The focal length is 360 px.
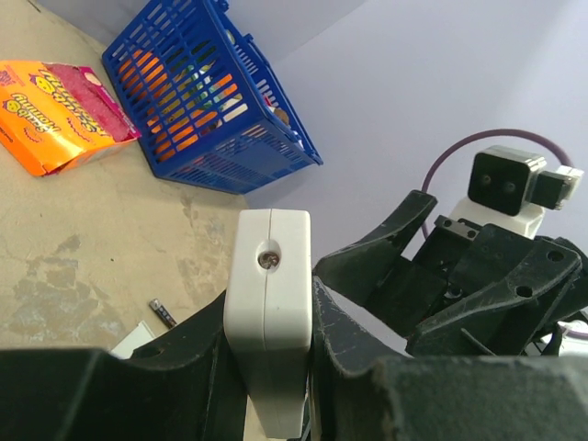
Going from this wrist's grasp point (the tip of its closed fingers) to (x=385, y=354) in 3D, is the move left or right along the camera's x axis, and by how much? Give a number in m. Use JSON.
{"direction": "right", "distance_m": 0.025}

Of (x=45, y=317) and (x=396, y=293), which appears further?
(x=45, y=317)

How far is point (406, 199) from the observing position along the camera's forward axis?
0.278 meters

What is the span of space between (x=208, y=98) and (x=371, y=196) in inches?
18.69

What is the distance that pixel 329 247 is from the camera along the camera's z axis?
875 millimetres

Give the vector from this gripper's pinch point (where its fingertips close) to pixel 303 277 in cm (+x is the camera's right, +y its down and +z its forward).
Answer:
(0.9, -1.2, -6.5)

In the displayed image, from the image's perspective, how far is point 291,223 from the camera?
91 millimetres

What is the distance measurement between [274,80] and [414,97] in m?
0.333

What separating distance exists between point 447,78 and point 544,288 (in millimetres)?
746

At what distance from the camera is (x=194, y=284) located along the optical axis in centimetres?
49.8

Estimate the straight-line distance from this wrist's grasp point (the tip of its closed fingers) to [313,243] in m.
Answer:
0.738

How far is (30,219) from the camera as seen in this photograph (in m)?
0.316

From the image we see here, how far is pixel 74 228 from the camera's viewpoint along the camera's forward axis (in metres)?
0.356

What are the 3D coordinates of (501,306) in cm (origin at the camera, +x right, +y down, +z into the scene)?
(10.7, 4.4, 18.9)

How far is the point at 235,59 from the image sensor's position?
476 mm

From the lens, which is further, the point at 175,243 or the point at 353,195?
the point at 353,195

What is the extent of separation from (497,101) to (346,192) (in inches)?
15.18

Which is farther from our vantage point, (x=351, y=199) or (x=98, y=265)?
(x=351, y=199)

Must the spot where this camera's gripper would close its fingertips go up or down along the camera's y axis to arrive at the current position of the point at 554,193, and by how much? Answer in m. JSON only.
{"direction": "up", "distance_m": 0.045}

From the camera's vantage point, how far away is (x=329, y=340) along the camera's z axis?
8.1 centimetres

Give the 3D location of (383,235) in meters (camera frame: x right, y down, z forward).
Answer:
(0.058, 0.008, 0.248)

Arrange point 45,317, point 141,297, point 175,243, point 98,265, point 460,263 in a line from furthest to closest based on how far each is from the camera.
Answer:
1. point 175,243
2. point 141,297
3. point 98,265
4. point 45,317
5. point 460,263

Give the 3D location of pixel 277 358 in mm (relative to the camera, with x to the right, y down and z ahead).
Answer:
(-6, 33, 88)

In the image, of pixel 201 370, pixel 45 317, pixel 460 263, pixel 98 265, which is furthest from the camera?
pixel 98 265

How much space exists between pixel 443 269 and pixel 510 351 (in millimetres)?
74

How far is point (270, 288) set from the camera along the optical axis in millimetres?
81

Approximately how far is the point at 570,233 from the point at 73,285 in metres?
0.857
